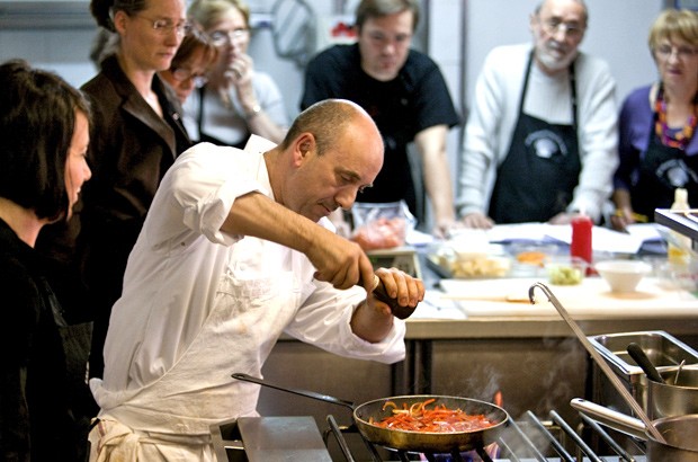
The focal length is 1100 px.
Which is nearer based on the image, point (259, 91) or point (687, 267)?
point (687, 267)

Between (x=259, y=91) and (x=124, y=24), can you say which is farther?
(x=259, y=91)

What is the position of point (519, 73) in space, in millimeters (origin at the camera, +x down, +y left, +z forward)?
(-817, -888, 5723)

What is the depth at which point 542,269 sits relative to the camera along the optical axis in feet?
13.6

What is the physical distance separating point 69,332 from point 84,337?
6 cm

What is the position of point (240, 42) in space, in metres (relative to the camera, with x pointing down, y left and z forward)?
(-0.90, 0.52, 5.26)

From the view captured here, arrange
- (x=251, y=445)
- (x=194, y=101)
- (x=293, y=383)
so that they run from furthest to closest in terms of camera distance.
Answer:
(x=194, y=101)
(x=293, y=383)
(x=251, y=445)

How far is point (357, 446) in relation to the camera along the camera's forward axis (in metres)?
3.59

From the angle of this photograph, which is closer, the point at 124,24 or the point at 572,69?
the point at 124,24

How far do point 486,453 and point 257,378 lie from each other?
0.70 meters

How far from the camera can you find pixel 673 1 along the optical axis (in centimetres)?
695

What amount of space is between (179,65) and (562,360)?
5.84 feet

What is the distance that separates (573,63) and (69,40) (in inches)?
117

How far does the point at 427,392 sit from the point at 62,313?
1.56m

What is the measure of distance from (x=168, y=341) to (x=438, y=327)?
1227mm

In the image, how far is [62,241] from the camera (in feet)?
11.3

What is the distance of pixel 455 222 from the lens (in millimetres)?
5113

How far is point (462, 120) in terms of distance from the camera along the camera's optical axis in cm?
683

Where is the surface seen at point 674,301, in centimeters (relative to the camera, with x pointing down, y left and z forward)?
(24, -112, 377)

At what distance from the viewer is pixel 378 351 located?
2.71m

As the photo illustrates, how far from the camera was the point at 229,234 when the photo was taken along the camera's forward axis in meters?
2.17

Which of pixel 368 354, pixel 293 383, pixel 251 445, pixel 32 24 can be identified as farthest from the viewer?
pixel 32 24

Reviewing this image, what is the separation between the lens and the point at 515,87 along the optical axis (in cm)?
573
